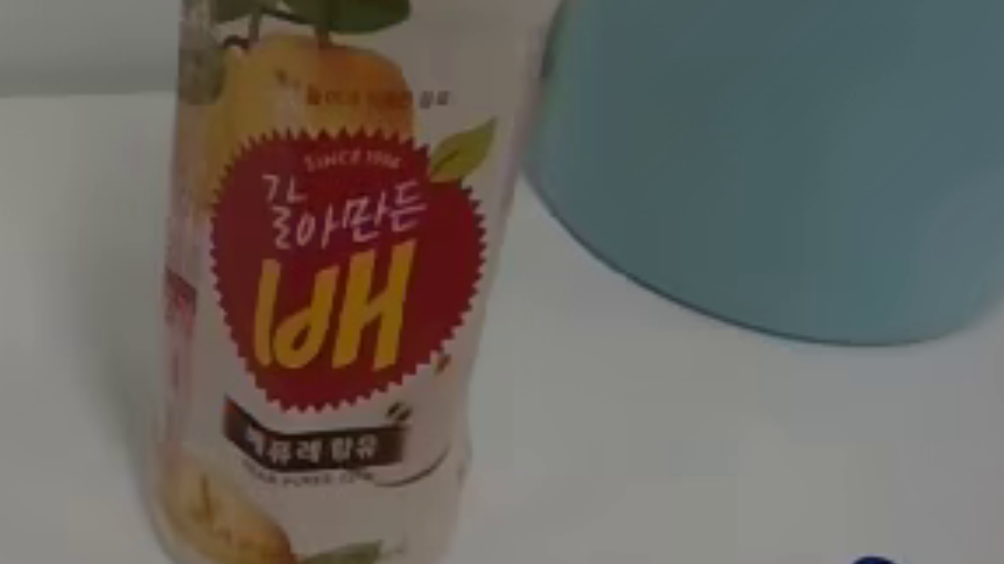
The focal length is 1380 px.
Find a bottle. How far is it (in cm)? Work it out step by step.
Position in the image: (358, 82)
Opposite edges: (180, 13), (546, 32)
Size in pixels = sqrt((546 - 180)^2 + (32 - 13)^2) = 366 px
Actual size: about 6.1 cm
Depth = focal length * actual size / size in pixels = 1380 * 6.1 / 366 = 23.0 cm
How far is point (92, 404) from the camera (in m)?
0.33
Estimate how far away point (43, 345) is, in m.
0.34
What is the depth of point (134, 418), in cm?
32.6
